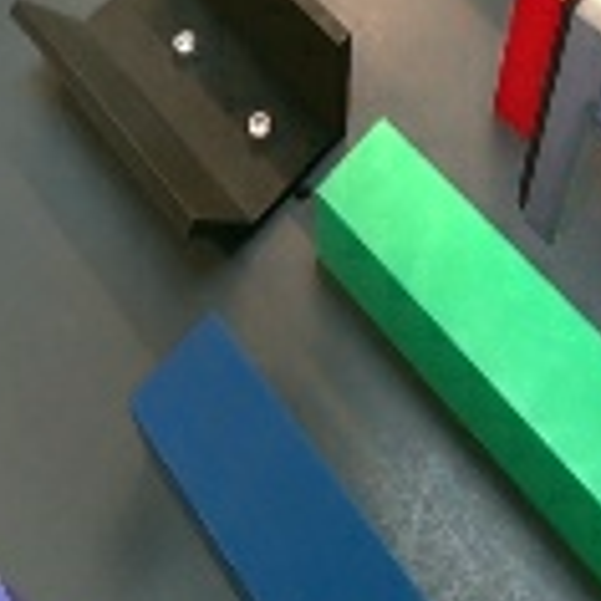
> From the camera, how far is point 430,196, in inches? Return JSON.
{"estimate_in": 11.5}
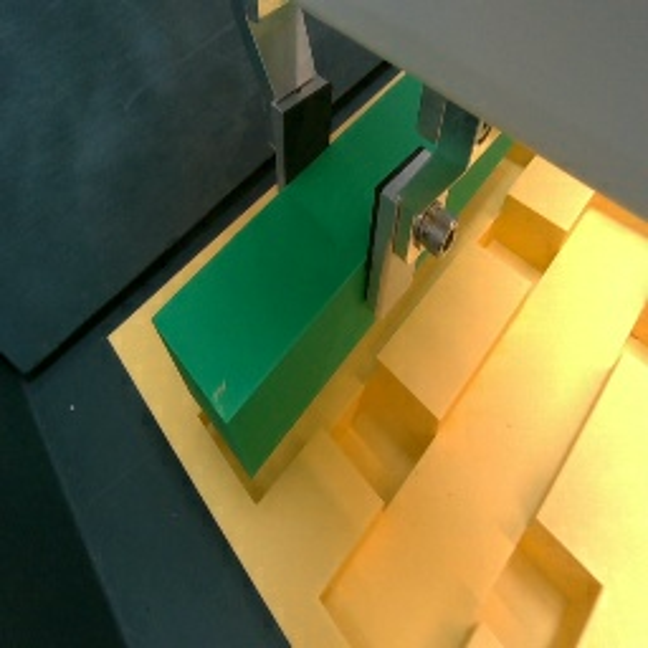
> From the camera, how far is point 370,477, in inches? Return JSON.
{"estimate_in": 6.8}
